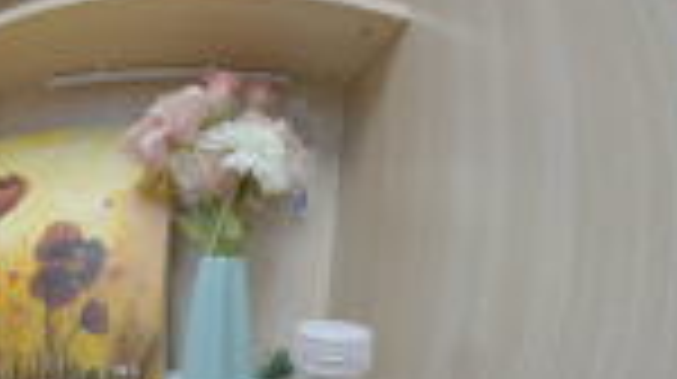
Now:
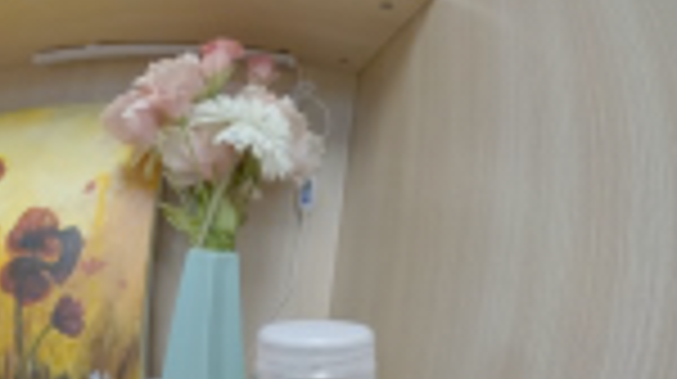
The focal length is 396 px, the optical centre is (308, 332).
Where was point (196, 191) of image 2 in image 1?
[205, 205]
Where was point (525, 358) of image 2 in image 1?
[472, 337]
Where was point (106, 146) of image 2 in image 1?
[122, 165]
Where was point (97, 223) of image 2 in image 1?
[117, 234]
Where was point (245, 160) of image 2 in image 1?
[248, 178]
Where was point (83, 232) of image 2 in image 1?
[105, 243]
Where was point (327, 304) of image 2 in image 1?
[324, 300]
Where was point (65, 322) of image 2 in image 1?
[92, 323]
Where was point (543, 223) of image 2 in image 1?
[483, 229]
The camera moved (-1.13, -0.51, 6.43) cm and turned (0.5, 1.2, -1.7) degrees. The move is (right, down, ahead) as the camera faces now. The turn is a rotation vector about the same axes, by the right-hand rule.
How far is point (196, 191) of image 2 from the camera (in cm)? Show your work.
In image 1: (205, 205)
Lens distortion: too large to triangulate
Depth ≈ 37.9 cm
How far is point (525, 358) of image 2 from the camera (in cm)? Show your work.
In image 1: (472, 337)
Lens distortion: too large to triangulate
Depth ≈ 18.7 cm
